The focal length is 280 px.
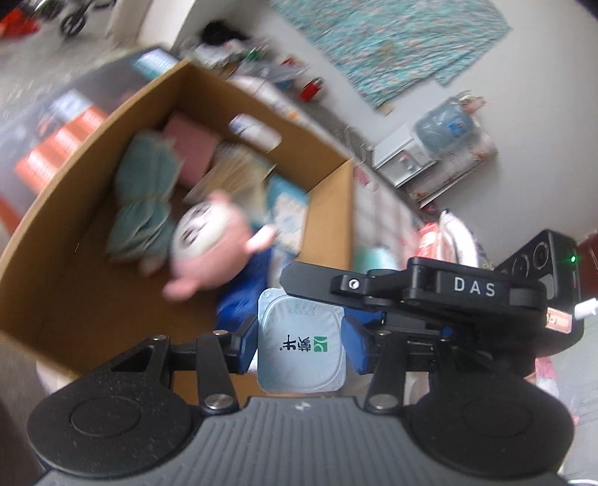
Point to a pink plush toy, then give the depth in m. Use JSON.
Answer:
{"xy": [213, 247], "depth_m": 0.265}

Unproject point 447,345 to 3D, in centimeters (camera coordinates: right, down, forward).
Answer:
(5.2, 3.1, 8.7)

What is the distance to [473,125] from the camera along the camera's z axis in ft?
4.604

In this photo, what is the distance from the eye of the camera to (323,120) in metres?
1.698

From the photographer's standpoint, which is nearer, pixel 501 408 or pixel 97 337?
pixel 501 408

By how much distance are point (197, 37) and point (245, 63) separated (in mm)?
343

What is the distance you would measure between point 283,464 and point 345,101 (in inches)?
80.64

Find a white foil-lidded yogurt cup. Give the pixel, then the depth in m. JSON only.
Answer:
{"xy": [301, 351], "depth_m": 0.139}

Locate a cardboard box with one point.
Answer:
(75, 209)

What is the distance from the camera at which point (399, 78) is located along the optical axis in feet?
4.872

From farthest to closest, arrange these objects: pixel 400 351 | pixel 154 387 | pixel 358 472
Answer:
1. pixel 400 351
2. pixel 154 387
3. pixel 358 472

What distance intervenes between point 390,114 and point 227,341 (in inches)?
80.21

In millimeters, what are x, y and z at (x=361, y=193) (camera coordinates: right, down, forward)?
(139, -153, 629)

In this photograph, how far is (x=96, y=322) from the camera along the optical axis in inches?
8.94

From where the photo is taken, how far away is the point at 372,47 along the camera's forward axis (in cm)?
135.8

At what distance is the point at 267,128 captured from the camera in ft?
1.201

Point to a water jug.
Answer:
[445, 123]

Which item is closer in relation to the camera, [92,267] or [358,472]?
[358,472]

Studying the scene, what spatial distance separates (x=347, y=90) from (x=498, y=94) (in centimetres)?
108.6

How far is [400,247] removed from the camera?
64.1 centimetres

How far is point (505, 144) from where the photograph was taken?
61.87 inches
